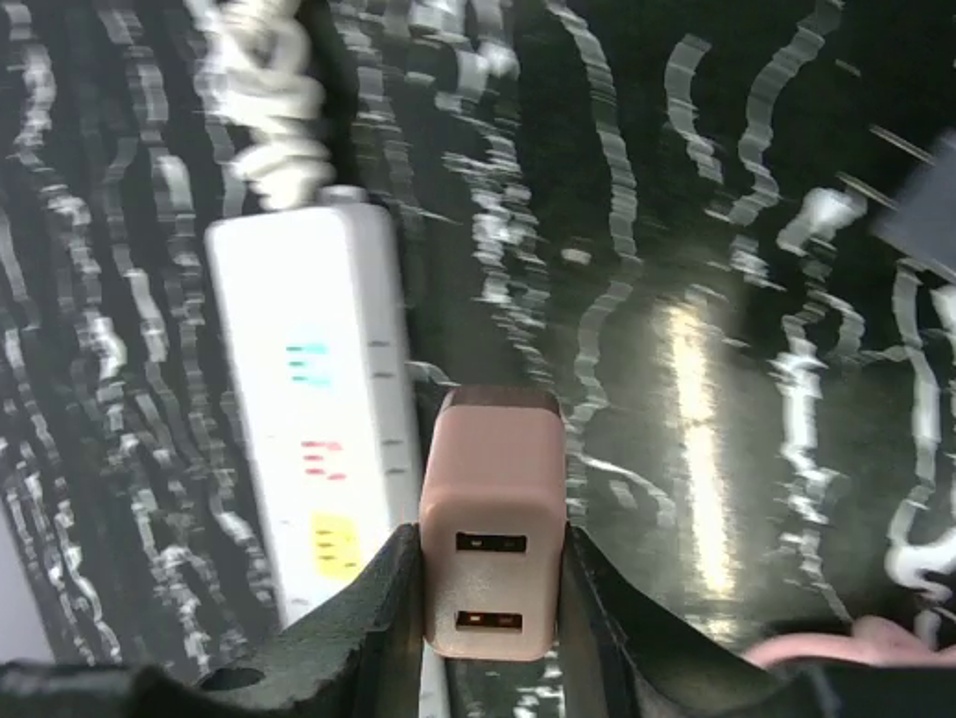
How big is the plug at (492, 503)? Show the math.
Actual span: about 5.2 cm
Edges: (492, 388), (492, 659)
Span in pixels = 659 - 388 = 271 px
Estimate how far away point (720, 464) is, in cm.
24.8
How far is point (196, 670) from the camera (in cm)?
49.3
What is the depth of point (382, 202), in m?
0.295
